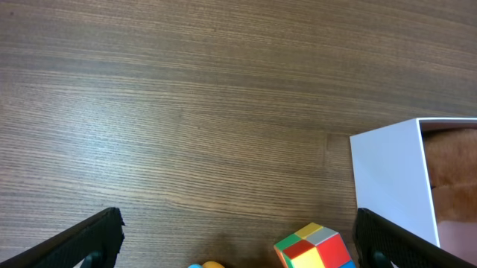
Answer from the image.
Input: how far in front of the tool tip is the cube @ (317, 249), along the approach
Output: 6.8 centimeters
Input: How far to the left or right of where the gripper is pointing is the cube @ (317, 249)?
Output: Right 6.6 centimeters
Input: Homework: in the wrist camera image, how far above or below the gripper axis is the cube @ (317, 249)?
Output: Down 10.4 centimeters
